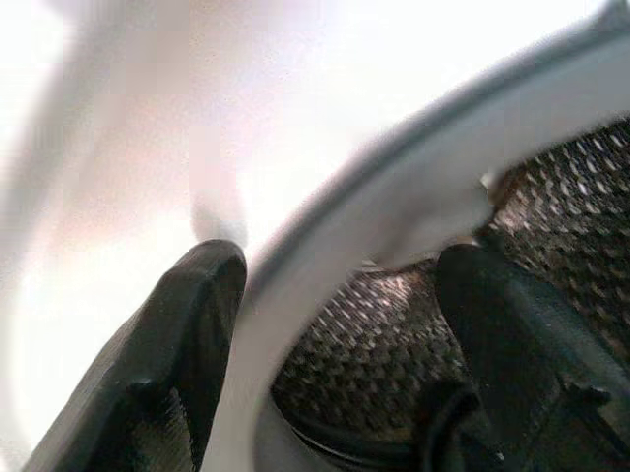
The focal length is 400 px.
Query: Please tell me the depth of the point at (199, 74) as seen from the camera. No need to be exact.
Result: 9 centimeters
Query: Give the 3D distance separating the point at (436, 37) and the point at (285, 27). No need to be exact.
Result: 4 centimeters
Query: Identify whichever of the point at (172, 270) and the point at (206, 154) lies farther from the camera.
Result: the point at (206, 154)
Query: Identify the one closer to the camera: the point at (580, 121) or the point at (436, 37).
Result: the point at (436, 37)
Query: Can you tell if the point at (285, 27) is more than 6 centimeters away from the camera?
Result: yep
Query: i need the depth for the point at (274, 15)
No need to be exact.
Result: 9 centimeters
